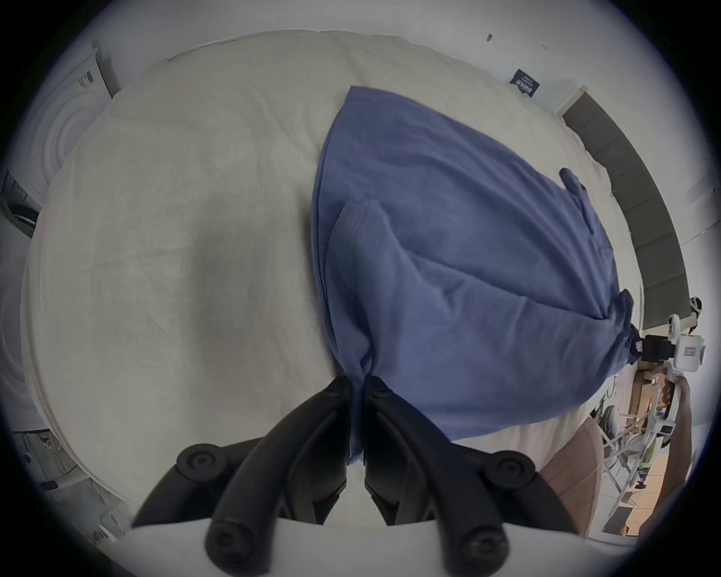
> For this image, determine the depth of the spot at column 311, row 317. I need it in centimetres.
Roughly 12.9cm
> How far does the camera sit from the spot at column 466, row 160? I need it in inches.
Roughly 7.2in
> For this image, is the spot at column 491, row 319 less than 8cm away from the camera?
No
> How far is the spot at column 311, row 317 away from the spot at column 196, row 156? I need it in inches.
Roughly 7.4in
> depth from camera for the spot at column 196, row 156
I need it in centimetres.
Roughly 13.4cm
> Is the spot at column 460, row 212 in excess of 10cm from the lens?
Yes
